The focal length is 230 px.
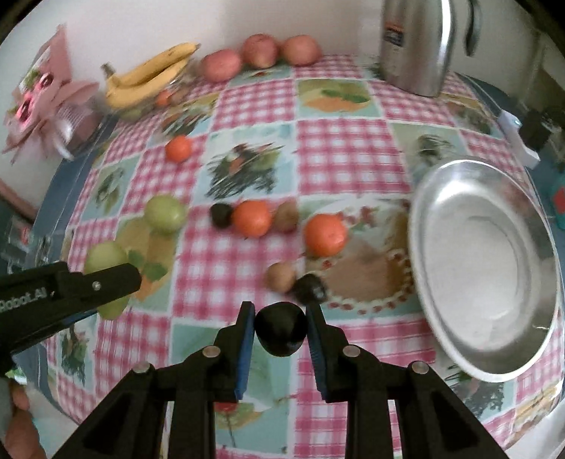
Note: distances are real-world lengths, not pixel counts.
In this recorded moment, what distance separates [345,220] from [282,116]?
172mm

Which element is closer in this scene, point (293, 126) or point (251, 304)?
point (251, 304)

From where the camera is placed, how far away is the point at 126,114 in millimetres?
344

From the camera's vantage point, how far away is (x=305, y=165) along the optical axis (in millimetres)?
241

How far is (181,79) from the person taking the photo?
32.1cm

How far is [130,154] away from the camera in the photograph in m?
0.315

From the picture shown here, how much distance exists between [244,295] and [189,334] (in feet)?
0.214

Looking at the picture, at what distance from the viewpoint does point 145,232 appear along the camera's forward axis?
23.9 centimetres

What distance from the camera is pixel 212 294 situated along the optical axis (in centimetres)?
19.5

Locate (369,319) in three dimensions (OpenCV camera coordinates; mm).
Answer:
(71, 71, 167)

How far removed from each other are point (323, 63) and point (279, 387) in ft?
1.599

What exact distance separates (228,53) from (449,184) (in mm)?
406

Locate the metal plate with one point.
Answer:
(542, 250)

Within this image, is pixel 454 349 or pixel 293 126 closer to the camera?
pixel 454 349

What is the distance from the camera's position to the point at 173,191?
258 millimetres

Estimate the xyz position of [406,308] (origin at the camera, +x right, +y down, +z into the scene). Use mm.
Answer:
(105, 64, 165)

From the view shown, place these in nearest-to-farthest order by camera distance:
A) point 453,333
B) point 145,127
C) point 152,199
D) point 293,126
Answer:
point 453,333, point 152,199, point 293,126, point 145,127

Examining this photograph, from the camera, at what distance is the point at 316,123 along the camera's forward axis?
0.879 feet

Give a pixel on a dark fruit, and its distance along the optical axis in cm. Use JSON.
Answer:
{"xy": [281, 330], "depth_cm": 9.6}
